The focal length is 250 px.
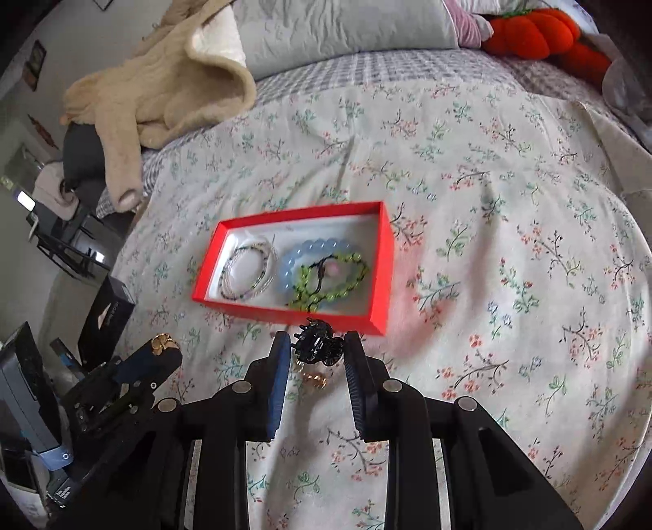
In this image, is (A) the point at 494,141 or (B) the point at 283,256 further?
(A) the point at 494,141

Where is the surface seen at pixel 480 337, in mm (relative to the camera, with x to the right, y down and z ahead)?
(124, 48, 160)

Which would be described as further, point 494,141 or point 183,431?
point 494,141

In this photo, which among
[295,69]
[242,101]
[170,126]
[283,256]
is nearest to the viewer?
[283,256]

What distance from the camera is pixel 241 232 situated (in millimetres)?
260

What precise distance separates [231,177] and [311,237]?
0.284 metres

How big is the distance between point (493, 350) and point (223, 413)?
18.9cm

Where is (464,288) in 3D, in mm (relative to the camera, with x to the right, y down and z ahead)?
(120, 11, 182)

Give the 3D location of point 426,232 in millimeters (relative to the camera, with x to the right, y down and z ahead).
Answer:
(100, -39, 216)

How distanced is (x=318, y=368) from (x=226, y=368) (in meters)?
0.105

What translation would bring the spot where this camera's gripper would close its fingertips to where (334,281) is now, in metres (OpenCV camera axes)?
(0.011, -0.032, 0.057)

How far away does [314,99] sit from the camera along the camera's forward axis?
0.358m

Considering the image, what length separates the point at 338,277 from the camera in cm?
18.5

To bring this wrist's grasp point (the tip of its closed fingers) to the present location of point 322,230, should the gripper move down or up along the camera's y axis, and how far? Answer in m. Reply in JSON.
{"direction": "up", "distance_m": 0.075}

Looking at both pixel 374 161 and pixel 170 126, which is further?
pixel 170 126

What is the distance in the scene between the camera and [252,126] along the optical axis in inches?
16.26

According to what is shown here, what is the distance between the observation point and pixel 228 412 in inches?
2.63

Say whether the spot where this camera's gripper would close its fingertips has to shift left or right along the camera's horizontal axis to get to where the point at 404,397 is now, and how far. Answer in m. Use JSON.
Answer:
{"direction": "right", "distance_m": 0.027}

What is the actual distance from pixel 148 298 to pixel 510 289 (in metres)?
0.464

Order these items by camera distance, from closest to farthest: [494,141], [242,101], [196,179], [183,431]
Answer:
[183,431] < [494,141] < [242,101] < [196,179]

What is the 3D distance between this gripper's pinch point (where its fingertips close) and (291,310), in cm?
6.5

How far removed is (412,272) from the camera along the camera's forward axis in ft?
0.683

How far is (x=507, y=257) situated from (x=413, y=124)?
24.7cm

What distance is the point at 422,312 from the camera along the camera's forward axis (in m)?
0.191

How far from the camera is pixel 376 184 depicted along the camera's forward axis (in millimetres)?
262

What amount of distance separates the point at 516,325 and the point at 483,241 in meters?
0.080

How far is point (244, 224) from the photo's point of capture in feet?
0.833
